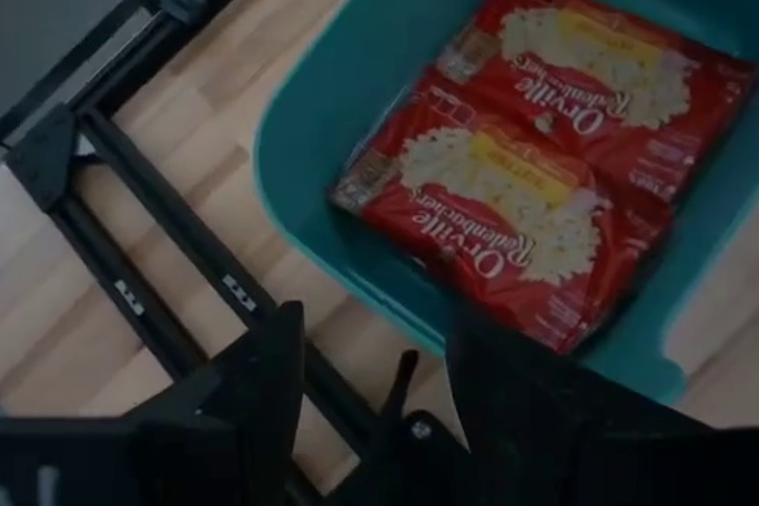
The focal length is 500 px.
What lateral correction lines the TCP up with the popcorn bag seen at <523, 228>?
right: 8.5 centimetres
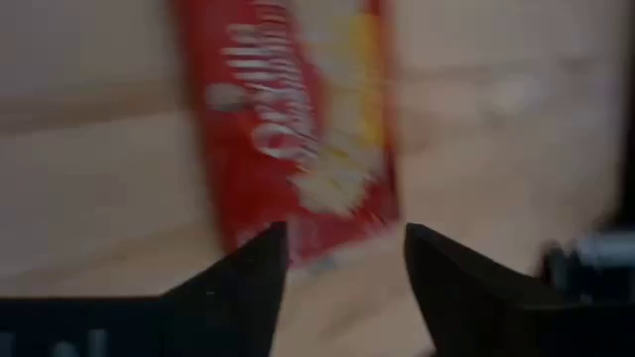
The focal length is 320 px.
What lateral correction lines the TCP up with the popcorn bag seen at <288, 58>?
left: 2.7 centimetres
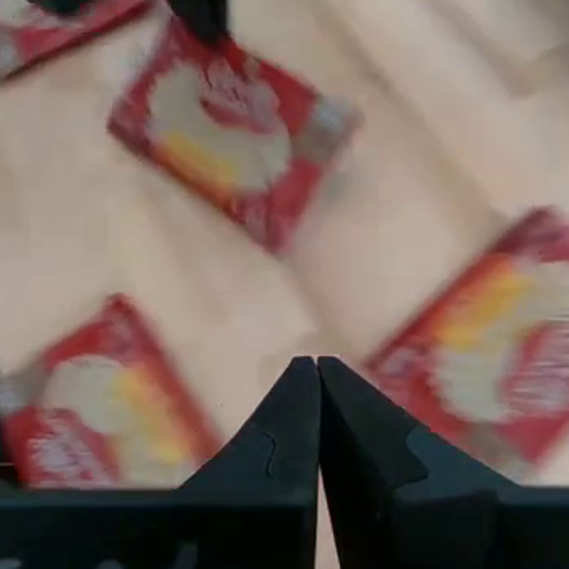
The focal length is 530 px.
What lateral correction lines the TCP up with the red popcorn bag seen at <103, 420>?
left: 10.7 centimetres
